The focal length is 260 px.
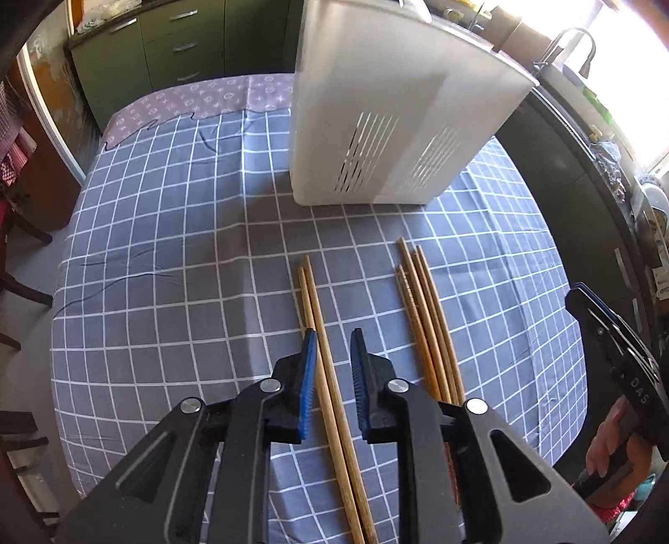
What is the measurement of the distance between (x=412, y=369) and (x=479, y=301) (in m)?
0.09

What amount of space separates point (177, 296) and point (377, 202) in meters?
0.18

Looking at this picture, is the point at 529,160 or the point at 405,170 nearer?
the point at 405,170

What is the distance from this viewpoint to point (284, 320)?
168 millimetres

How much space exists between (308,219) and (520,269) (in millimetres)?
235

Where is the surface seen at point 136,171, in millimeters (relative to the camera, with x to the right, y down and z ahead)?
(-195, -102, 185)

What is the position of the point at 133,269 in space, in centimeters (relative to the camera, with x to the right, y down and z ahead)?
(-15.4, -0.4, 15.6)

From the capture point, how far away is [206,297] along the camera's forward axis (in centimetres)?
16.2

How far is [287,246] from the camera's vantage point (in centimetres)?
18.7

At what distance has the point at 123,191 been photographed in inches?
6.91

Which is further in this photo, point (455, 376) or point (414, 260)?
point (414, 260)

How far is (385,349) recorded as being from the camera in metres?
0.17

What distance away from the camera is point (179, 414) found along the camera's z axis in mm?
60

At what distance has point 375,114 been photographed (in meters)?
0.12

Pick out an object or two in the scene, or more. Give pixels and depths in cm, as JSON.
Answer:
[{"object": "checked cloth", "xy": [167, 293], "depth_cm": 15.7}]

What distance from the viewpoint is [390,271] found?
19.6 centimetres

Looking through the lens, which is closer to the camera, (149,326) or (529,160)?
(149,326)

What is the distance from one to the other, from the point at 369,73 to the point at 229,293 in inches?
6.19
